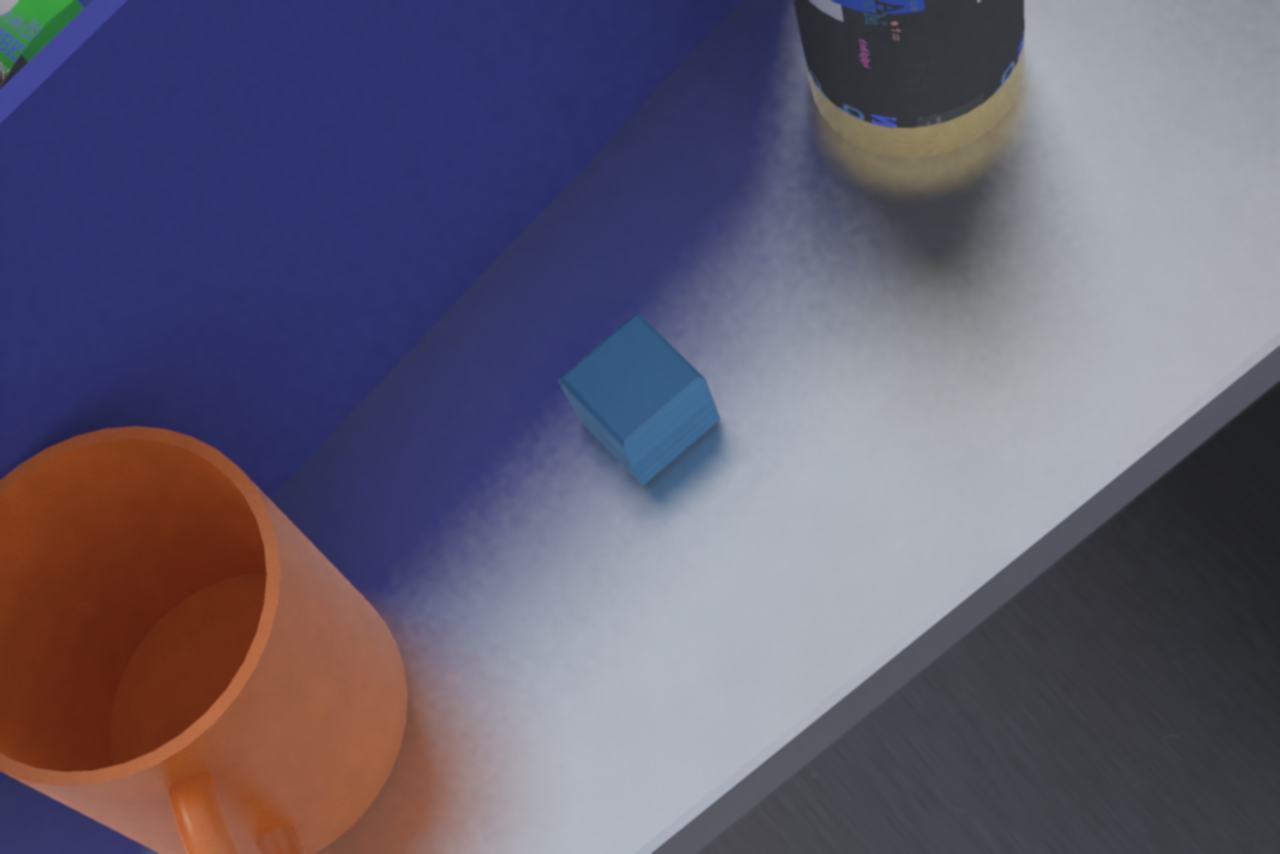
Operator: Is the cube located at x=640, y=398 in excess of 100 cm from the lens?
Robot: no
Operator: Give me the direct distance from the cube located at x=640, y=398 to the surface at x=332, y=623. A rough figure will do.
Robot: ~10 cm
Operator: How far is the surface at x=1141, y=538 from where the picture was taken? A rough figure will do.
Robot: ~124 cm
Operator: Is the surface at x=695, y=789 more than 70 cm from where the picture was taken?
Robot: no
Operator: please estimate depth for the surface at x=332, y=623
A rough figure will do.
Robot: ~45 cm
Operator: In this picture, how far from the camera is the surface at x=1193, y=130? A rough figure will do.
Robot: ~52 cm
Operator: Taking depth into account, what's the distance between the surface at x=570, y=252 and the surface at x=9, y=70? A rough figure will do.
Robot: ~15 cm
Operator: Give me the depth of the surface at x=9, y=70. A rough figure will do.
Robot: ~50 cm
